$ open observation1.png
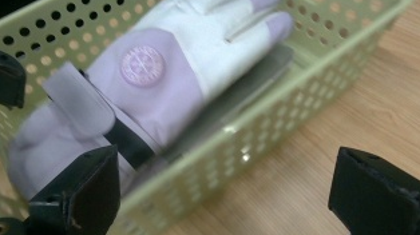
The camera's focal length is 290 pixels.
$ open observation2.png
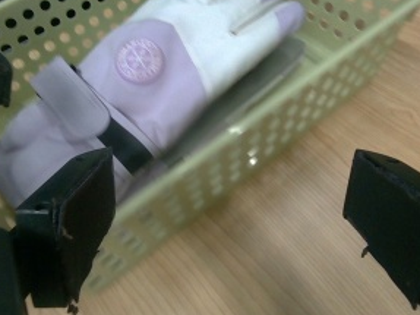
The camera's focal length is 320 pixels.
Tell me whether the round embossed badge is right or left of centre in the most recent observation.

left

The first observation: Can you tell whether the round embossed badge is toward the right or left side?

left

